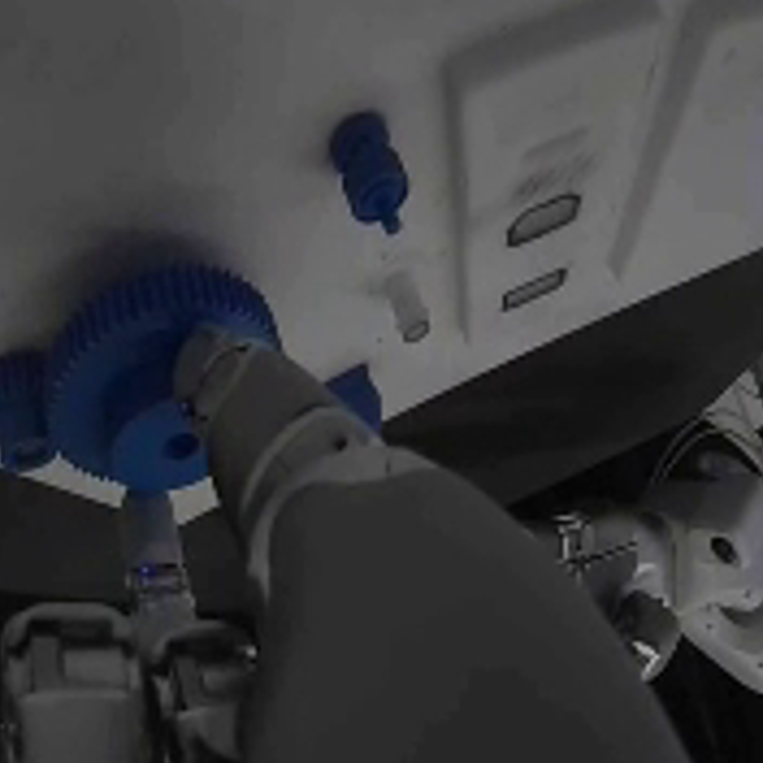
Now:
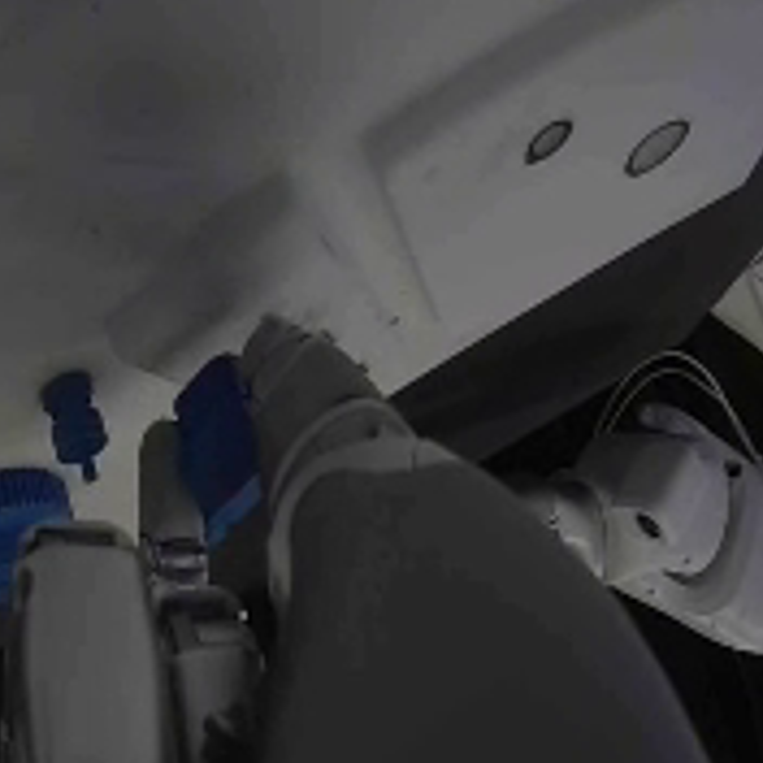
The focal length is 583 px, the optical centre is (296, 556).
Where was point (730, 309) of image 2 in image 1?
[722, 409]
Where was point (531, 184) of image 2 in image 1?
[751, 120]
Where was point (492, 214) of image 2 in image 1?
[725, 136]
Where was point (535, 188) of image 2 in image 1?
[756, 126]
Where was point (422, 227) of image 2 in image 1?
[693, 115]
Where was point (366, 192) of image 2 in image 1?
[667, 59]
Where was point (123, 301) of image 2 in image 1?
[482, 41]
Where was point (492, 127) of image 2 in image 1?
out of view
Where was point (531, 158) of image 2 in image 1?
out of view
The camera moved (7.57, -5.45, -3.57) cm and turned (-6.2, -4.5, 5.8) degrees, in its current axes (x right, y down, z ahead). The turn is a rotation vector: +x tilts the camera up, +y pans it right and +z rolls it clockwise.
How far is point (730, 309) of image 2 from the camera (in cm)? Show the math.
Match in image 1: (722, 409)
Lens distortion: too large to triangulate
Depth ≈ 109.8 cm
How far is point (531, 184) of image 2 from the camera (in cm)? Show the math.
Match in image 1: (751, 120)
Lens distortion: too large to triangulate
Depth ≈ 13.7 cm
